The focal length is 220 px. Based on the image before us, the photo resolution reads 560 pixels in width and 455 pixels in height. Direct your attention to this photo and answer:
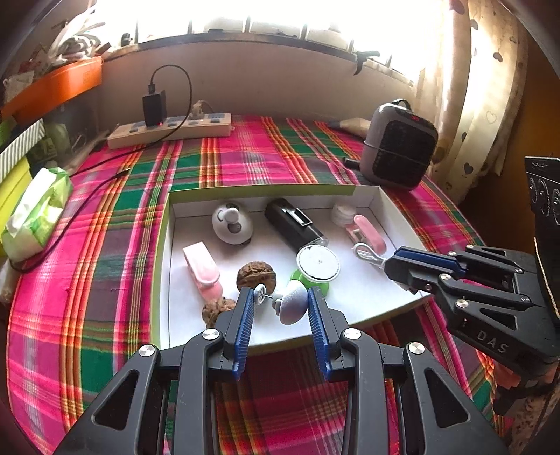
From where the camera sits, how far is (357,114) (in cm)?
53.3

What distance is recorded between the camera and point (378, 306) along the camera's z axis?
174mm

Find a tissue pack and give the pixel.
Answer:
(37, 210)

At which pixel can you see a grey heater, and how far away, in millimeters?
(399,144), 262 millimeters

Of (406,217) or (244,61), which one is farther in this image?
(244,61)

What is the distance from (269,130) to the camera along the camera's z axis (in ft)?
1.343

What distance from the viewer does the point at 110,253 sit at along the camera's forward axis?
0.167m

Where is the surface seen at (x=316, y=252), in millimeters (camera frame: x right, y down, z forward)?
(28, 11, 164)

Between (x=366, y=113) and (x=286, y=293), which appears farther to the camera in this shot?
(x=366, y=113)

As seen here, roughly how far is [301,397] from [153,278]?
0.130m

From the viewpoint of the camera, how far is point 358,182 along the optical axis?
317 mm

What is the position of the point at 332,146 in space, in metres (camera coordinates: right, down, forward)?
(0.107, -0.188, 0.404)

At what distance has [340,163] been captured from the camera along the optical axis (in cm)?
35.1

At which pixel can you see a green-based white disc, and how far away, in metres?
[317, 263], 0.157 metres

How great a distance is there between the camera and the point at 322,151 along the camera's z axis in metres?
0.375

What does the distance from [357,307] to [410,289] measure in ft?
0.169

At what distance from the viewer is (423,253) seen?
13.6 cm

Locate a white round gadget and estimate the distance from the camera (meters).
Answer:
[233,224], 0.188 meters

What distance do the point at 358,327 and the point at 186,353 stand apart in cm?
11.0

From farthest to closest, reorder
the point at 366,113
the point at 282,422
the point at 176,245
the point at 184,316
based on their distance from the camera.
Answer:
the point at 366,113
the point at 176,245
the point at 184,316
the point at 282,422

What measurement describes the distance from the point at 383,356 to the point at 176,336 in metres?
0.135
